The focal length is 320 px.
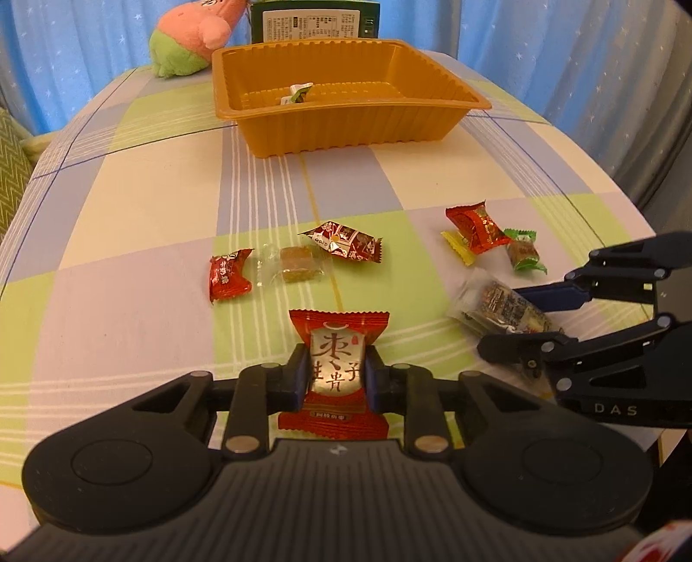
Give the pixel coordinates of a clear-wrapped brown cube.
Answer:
(296, 268)

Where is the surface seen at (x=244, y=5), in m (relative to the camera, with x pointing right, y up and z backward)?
(-0.172, 0.496, -0.423)

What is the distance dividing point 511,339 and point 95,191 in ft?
1.219

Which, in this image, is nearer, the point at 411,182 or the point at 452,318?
the point at 452,318

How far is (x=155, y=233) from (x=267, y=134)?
124 millimetres

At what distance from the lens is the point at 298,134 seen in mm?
267

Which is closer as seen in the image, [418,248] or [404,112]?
[418,248]

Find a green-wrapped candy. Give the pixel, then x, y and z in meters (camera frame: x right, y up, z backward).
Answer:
(523, 257), at (0.142, 0.013, -0.216)

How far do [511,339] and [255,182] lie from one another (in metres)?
0.229

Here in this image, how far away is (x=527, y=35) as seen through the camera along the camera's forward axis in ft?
1.896

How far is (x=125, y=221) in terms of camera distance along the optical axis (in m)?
0.228

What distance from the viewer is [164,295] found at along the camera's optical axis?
19.0 centimetres

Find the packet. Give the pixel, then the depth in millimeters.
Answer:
(497, 307), 176 millimeters

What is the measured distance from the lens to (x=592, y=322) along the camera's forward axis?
198 mm

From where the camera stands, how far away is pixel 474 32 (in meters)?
0.639

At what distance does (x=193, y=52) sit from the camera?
15.73 inches

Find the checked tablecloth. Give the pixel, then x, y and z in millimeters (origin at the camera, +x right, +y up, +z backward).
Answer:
(143, 241), at (-150, 25, -216)

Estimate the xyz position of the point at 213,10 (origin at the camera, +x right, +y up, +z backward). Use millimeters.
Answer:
(-219, 463, -392)

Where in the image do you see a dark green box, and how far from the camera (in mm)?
(315,19), 380 mm

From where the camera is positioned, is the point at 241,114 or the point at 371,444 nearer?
the point at 371,444

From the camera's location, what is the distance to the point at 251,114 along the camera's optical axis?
21.9 cm

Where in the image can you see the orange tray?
(346, 129)
